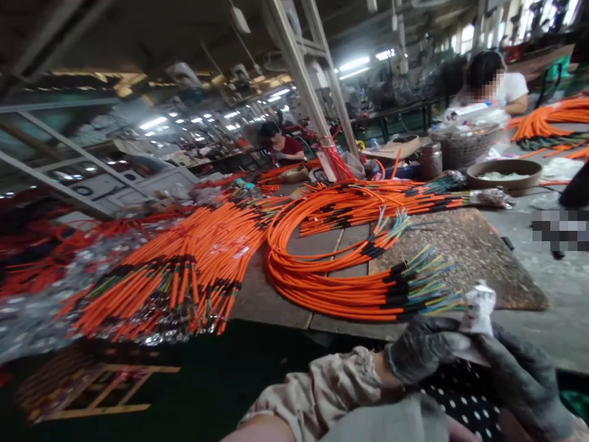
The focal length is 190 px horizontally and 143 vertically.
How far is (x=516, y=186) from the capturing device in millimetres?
501

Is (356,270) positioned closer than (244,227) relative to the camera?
Yes

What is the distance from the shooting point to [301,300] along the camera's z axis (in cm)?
57.3

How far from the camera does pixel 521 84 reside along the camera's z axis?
0.904 m

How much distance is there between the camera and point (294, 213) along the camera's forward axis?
92.0 cm

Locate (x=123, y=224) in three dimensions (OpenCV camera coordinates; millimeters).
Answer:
(-1154, 33, 1689)

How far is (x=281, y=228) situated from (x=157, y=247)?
0.433 m

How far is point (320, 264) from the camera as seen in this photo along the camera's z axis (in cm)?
63.5

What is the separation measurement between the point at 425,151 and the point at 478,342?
30.27 inches

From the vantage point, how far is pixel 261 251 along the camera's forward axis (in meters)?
0.896

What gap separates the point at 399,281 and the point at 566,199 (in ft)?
1.990

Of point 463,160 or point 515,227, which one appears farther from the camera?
point 463,160

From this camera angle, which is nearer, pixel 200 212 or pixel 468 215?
pixel 468 215

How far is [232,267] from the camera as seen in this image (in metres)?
0.820

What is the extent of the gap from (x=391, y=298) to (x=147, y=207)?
210.4 cm

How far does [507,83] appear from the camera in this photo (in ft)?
3.076

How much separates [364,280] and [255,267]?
0.480m

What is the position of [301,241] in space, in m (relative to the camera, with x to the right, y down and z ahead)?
(0.049, 0.159, 1.177)

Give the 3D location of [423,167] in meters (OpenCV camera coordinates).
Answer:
(0.521, -0.289, 0.683)

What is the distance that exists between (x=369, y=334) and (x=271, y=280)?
39.1cm

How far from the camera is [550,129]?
682 millimetres
